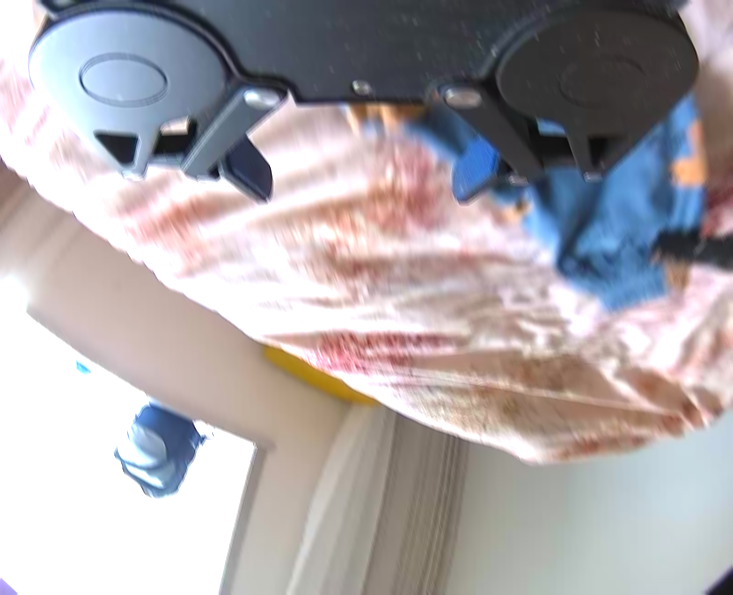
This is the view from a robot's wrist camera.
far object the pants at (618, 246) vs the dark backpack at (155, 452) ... The dark backpack.
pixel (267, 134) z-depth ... 8.9 in.
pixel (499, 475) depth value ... 68.6 in.
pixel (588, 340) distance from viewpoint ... 13.8 in.
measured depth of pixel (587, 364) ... 15.4 in.
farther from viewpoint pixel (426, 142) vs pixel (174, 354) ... Pixel (174, 354).
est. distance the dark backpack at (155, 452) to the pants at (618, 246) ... 63.5 in.
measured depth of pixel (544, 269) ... 11.4 in.
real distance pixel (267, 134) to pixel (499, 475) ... 87.3 in.
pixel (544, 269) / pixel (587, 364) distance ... 8.6 in.
